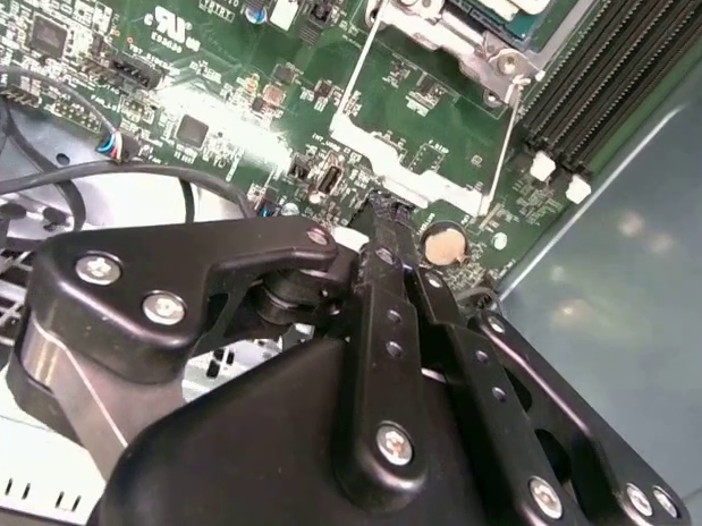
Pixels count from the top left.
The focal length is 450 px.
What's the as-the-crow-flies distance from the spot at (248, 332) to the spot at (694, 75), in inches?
The distance of the spot at (248, 332) from the spot at (694, 75) is about 7.7 in.
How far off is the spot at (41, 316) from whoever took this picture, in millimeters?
The z-distance from the camera to the spot at (41, 316) is 66 mm.
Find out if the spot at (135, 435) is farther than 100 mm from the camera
nope
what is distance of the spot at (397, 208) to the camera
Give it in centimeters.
The z-distance from the camera to the spot at (397, 208) is 16.8 cm.
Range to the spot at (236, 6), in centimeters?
From where the picture was taken, the spot at (236, 6) is about 16.2 cm away.
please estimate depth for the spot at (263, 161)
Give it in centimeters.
The range from the camera to the spot at (263, 161) is 19.3 cm.
